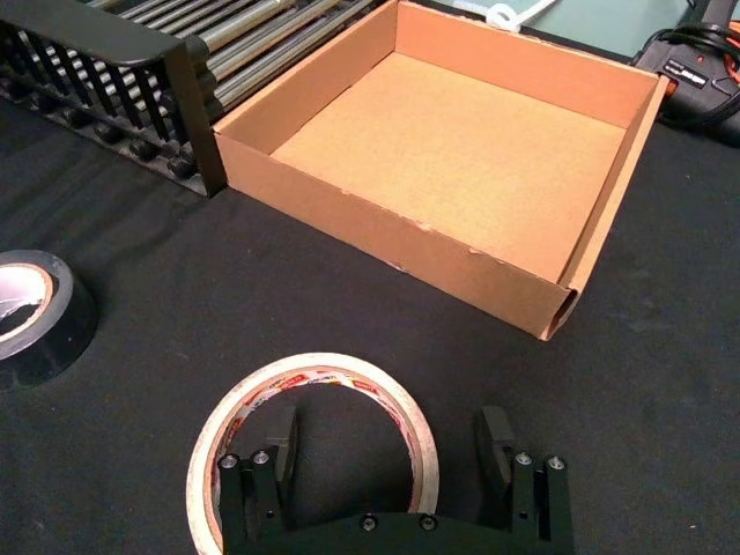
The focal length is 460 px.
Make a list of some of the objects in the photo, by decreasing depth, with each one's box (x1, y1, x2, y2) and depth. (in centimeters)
- metal roller conveyor: [175, 0, 253, 38]; 37.3 cm
- black power tool: [632, 0, 740, 147]; 29.3 cm
- cardboard box: [215, 1, 667, 340]; 28.3 cm
- metal roller conveyor: [215, 0, 375, 111]; 24.6 cm
- metal roller conveyor: [207, 0, 341, 82]; 24.3 cm
- metal roller conveyor: [199, 0, 296, 52]; 23.6 cm
- metal roller conveyor: [207, 8, 297, 72]; 23.2 cm
- black tape roll: [0, 251, 97, 391]; 18.7 cm
- beige tape roll: [186, 353, 439, 555]; 16.0 cm

